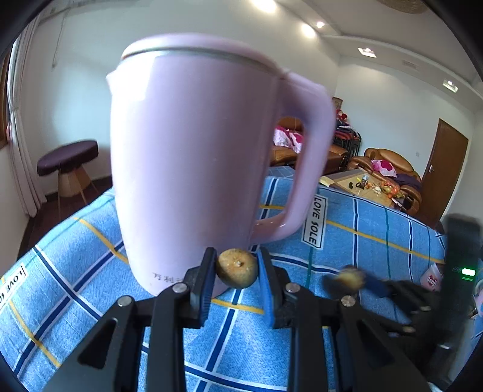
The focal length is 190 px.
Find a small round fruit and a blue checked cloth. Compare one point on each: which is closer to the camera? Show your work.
Small round fruit: pixel (238, 267), depth ≈ 10.1 cm
Blue checked cloth: pixel (377, 229), depth ≈ 25.2 cm
Comparison: 10.1 < 25.2
Closer: small round fruit
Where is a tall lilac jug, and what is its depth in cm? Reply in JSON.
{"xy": [187, 157], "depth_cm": 9.1}
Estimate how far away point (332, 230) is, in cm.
24.7
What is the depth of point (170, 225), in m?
0.11
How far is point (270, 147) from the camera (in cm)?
13.3
